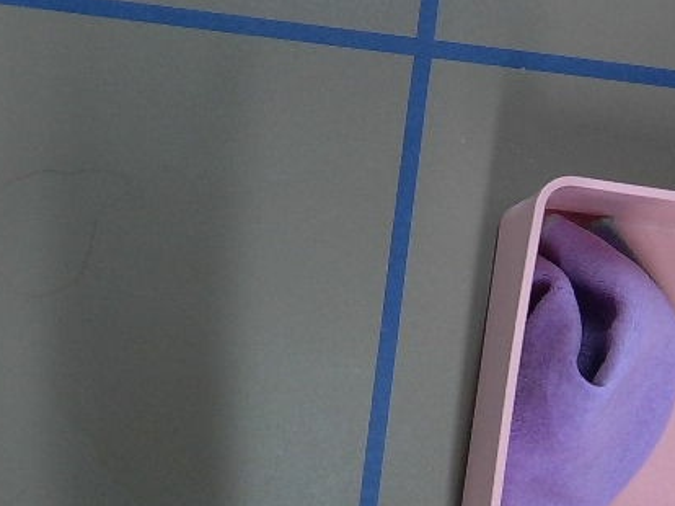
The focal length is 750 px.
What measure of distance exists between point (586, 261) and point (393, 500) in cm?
16.9

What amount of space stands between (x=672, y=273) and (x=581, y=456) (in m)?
0.123

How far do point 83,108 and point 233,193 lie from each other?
9.4cm

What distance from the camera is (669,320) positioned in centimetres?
36.9

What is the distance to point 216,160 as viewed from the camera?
1.356 ft

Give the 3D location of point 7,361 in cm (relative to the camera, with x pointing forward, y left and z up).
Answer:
(41.6, 18.0, -5.9)

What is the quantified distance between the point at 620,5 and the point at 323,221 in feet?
0.672

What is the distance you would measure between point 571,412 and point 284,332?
0.161m

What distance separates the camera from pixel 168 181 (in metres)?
0.413

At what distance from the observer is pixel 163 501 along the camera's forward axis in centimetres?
42.0

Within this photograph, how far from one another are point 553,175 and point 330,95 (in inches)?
5.19

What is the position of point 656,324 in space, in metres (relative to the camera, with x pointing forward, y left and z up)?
(0.354, -0.149, -0.033)

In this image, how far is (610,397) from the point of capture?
326 millimetres

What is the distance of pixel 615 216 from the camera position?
407mm

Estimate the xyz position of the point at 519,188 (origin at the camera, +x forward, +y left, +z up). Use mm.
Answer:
(417, -101, 36)

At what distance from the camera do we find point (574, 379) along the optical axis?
0.317 m

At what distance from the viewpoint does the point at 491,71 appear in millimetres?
414

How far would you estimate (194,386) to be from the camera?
1.372ft
